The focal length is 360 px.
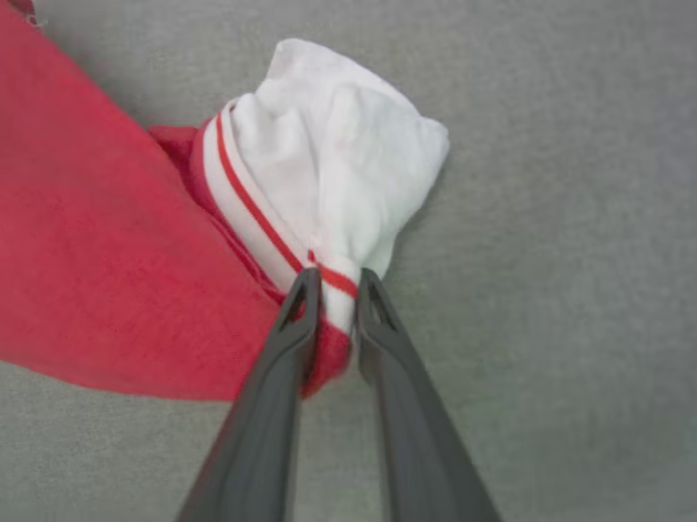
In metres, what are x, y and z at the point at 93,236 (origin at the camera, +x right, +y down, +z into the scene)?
(-0.085, -0.008, 0.113)

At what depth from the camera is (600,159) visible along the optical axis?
133mm

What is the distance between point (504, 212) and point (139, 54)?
0.19m

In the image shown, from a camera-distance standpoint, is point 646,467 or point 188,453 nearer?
point 646,467

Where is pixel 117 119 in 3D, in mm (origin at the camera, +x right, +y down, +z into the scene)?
(-93, -57, 136)

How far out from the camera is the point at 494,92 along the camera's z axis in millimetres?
143

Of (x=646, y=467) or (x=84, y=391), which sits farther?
(x=84, y=391)

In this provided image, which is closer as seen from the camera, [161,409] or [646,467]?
[646,467]

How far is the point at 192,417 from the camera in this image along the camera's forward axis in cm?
14.9

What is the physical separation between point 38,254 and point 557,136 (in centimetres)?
18.9

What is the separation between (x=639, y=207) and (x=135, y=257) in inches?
6.95

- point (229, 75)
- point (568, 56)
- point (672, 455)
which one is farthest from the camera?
point (229, 75)

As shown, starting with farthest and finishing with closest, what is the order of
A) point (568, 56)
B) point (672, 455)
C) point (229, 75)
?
point (229, 75) > point (568, 56) > point (672, 455)

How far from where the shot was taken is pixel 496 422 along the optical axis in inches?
5.08

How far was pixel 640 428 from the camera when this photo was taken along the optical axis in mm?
121

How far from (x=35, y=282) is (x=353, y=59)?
149 mm

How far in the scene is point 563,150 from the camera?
13.6 centimetres

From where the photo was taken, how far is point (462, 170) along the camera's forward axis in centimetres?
14.1

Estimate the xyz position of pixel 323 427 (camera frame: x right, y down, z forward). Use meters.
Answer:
(-0.010, 0.066, 0.140)

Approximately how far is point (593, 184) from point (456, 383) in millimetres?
89

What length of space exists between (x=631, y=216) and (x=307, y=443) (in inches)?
5.81

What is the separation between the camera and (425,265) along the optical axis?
0.459ft

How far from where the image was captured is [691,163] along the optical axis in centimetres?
12.7
